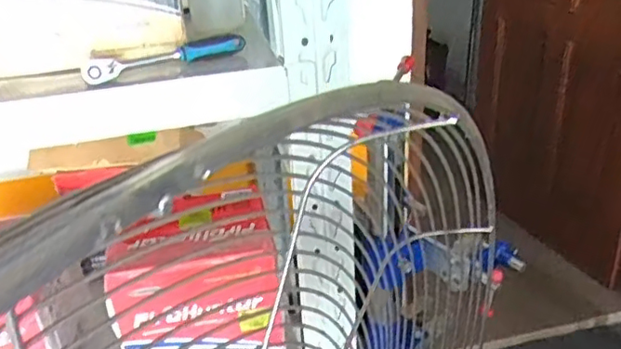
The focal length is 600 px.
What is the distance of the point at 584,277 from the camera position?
2.082m

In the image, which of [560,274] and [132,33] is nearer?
[132,33]

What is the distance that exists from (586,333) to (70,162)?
1670 mm

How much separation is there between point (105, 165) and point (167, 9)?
1.305 ft

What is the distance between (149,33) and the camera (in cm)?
73.0

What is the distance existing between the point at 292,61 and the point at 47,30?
0.929 feet

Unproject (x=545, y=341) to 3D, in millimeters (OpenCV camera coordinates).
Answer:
(754, 536, 1936)

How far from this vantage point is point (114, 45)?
0.727m

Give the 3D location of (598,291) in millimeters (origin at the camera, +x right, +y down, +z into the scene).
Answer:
(963, 394, 2019)

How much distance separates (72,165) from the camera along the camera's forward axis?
1.039 metres

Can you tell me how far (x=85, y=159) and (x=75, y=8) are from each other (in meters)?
0.385

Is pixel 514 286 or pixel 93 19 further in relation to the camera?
pixel 514 286

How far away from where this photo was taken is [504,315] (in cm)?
195.6

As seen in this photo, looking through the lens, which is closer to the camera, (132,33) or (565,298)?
(132,33)

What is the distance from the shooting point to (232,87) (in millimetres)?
784

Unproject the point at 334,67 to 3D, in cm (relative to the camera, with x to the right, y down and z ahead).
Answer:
(2.7, -12.4, 69.7)

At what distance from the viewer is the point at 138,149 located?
3.256ft

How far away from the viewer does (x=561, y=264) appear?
2.140 metres

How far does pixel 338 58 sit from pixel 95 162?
0.530 meters

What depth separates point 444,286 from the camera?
114.4 centimetres

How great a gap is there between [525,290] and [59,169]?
1.545m
